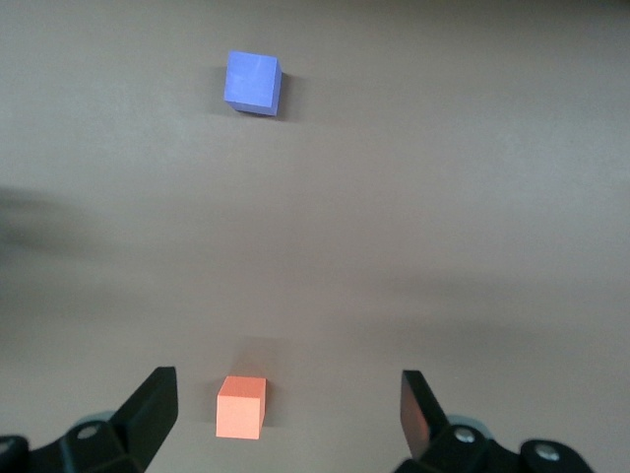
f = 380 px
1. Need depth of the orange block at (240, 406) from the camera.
~52.7cm
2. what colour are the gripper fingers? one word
Black
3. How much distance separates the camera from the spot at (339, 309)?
~56.3cm
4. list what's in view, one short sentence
Two blocks, one blue and one orange, sit on a plain grey surface, with two black gripper fingers at the bottom edge.
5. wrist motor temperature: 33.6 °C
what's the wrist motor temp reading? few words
33.6 °C
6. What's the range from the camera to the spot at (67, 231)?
~54.3cm
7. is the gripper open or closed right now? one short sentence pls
The gripper is open, with a wide gap between its fingers.
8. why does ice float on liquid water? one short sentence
Ice floats because it is less dense than liquid water.
